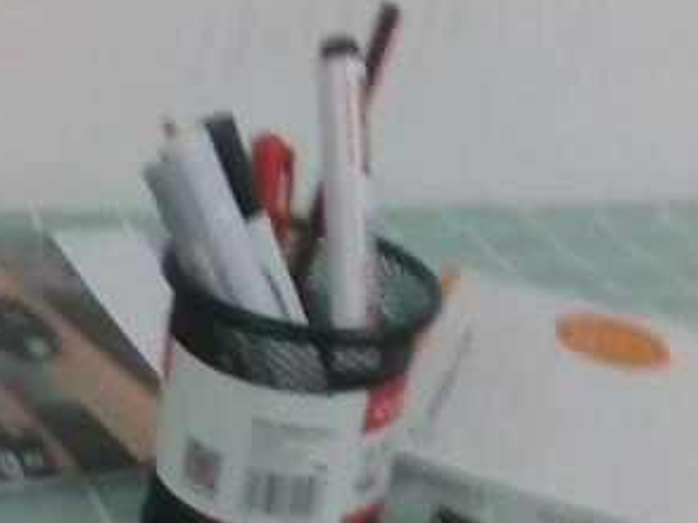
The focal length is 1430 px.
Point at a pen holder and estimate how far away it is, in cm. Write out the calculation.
Location: (278, 410)
Edges: (159, 403), (398, 427)
Apparent size = sqrt((398 - 159)^2 + (427 - 403)^2) = 240 px
True size ≈ 8.0 cm
Distance = focal length * true size / apparent size = 1430 * 8.0 / 240 = 47.7 cm
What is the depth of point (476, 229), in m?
0.80
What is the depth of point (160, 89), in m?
0.71
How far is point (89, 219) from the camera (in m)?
0.73
